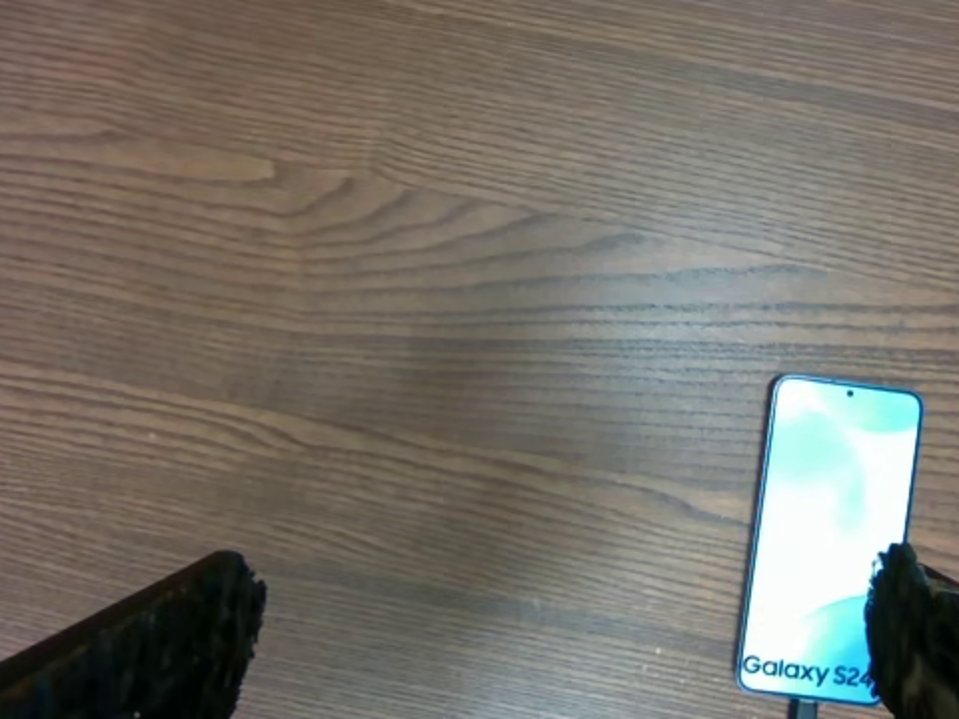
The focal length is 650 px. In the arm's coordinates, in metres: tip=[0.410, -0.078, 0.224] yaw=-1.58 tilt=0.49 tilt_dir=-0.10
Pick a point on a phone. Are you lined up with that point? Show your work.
Phone: pixel (844, 428)
Where the gripper would land: (550, 442)
Gap right in the picture ≈ 0.145 m
Gap up in the picture ≈ 0.008 m
Picture right, in the arm's axes = (cos(yaw), sin(yaw)) = (cos(-1.58), sin(-1.58)) = (-0.009, -1.000)
Picture up, in the arm's axes = (-sin(yaw), cos(yaw)) = (1.000, -0.009)
Move = gap right * picture right + gap up * picture up = 0.145 * (-0.009, -1.000) + 0.008 * (1.000, -0.009) = (0.007, -0.145) m
New position = tip + move = (0.410, -0.078) + (0.007, -0.145) = (0.417, -0.223) m
Distance to move = sqrt(0.007^2 + (-0.145)^2) = 0.145 m
Lined up (within 0.02 m)? 0.145 >= 0.02, so no
